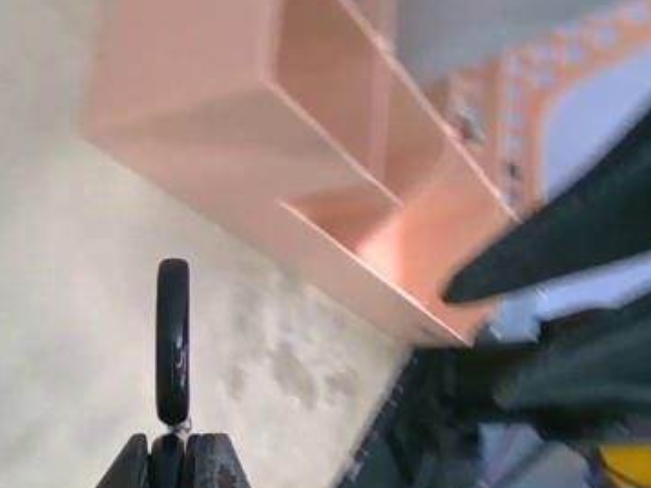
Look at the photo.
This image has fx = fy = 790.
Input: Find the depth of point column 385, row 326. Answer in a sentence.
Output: Point column 385, row 326 sits 51.4cm from the camera.
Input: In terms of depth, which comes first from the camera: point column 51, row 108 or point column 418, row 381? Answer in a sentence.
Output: Comparing point column 51, row 108 and point column 418, row 381, the smaller distance from the camera belongs to point column 51, row 108.
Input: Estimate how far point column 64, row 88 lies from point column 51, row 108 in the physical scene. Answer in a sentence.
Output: The Euclidean distance from point column 51, row 108 to point column 64, row 88 measures 1.1cm.
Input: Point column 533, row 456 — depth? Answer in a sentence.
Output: The range from the camera to point column 533, row 456 is 74.6cm.
